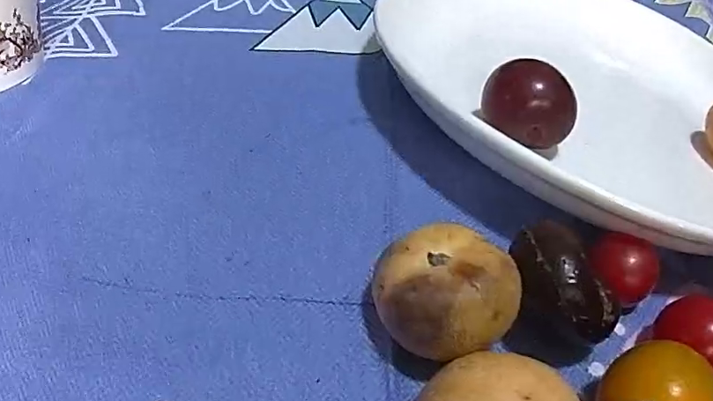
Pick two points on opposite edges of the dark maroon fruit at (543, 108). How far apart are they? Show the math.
Actual span ≈ 3.9 cm
Edges: (490, 76), (572, 127)
Span in the image = √((572 - 490)² + (127 - 76)²) = 97 px
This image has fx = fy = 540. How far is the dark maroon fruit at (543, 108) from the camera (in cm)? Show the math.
Depth = focal length × actual span / span in the image = 540 × 3.9 / 97 = 21.7 cm
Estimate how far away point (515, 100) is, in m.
0.204
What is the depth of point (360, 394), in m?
0.153
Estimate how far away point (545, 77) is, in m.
0.205
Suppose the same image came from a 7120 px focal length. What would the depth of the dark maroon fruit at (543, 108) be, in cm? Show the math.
Depth = focal length × actual span / span in the image = 7120 × 3.9 / 97 = 286.3 cm
